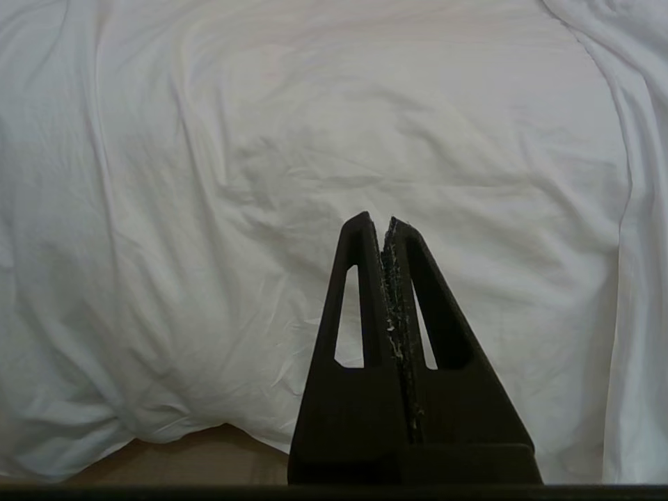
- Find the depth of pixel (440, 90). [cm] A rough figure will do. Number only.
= 38
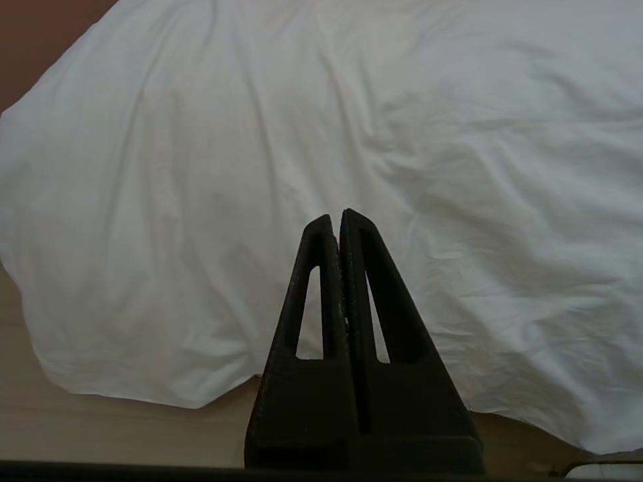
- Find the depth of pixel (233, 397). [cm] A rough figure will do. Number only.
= 79
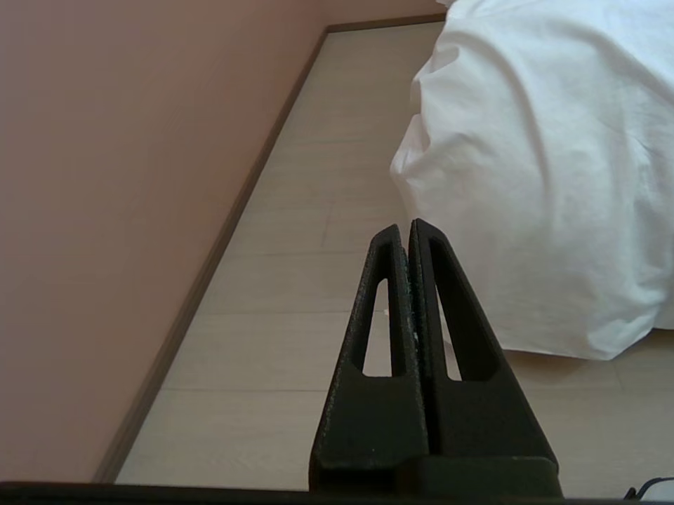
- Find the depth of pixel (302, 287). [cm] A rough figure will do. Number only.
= 106
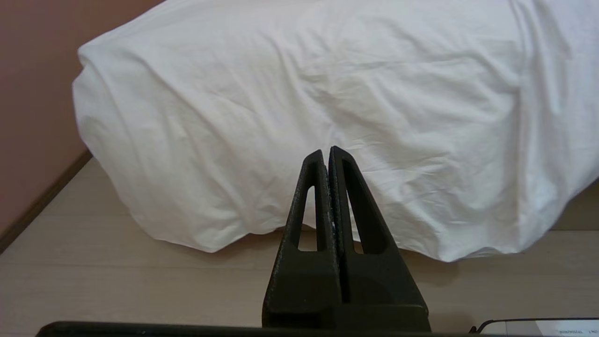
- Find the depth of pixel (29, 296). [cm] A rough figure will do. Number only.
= 85
